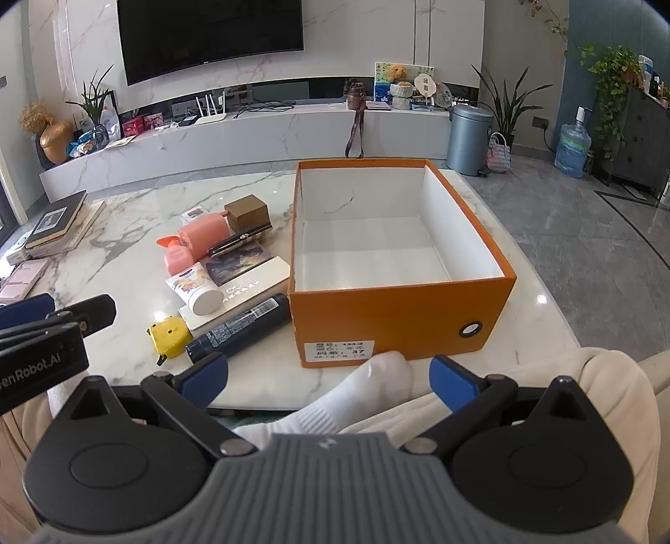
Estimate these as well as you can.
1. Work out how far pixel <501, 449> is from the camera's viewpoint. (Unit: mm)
Around 49 mm.
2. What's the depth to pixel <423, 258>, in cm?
Somewhere near 45.1 cm.
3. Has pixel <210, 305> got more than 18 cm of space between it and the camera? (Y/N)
Y
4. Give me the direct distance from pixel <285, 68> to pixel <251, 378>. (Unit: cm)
roughly 185.4 cm
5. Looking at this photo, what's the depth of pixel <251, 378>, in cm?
Its depth is about 34.0 cm.
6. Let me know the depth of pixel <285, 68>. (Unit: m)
Depth: 1.527 m.
